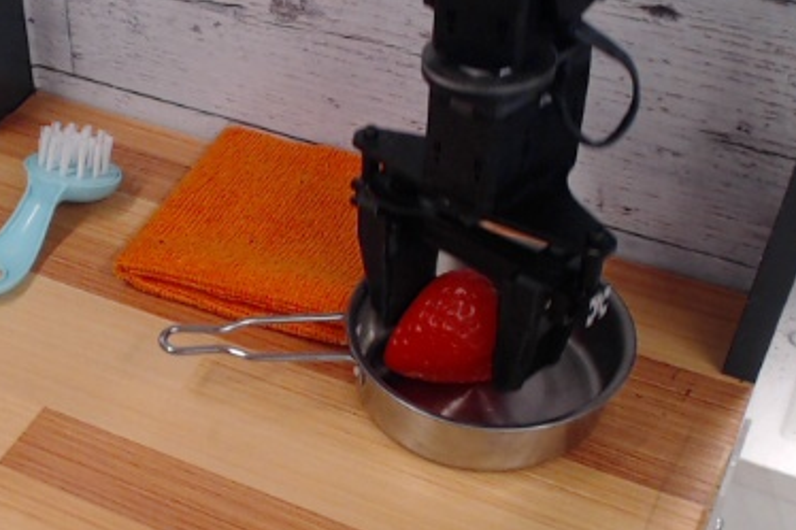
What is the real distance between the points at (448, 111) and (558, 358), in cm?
9.8
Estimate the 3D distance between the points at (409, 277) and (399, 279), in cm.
0.6
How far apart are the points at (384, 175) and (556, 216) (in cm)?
6.8
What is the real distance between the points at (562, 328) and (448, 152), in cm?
7.4
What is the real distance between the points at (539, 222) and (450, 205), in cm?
3.0
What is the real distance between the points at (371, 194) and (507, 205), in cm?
5.4
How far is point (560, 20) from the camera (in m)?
0.371
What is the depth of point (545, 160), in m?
0.416
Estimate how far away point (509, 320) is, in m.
0.417
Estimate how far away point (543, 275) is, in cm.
40.4
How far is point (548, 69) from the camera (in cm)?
38.4
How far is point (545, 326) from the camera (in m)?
0.414
